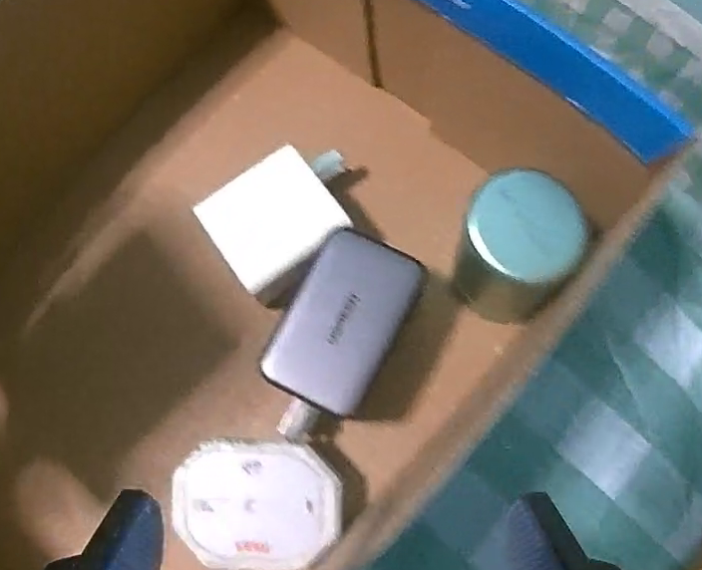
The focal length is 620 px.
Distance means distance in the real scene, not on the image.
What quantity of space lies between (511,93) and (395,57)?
0.212 feet

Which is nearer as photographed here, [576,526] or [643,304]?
[576,526]

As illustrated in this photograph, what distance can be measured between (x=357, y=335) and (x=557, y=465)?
0.105 m

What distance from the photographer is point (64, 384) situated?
0.865 ft

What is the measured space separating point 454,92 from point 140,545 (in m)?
0.204

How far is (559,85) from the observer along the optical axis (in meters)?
0.183

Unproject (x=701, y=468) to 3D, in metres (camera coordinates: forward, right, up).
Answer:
(0.236, 0.159, -0.079)

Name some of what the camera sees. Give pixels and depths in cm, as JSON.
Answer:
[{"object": "octagonal case", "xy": [256, 505], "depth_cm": 22.4}]

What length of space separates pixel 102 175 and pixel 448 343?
0.612 ft

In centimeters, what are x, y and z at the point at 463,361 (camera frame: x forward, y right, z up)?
(25.5, 4.7, -3.2)

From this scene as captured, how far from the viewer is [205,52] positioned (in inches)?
11.95

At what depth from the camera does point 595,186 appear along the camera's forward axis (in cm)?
21.6

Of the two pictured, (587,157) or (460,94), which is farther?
(460,94)

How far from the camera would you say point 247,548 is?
0.722 feet

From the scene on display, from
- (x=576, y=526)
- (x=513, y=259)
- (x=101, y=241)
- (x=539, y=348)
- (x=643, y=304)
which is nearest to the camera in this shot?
(x=539, y=348)

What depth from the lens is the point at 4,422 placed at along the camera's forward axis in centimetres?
26.1

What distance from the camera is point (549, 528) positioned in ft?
0.312

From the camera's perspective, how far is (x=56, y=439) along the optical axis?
0.257m
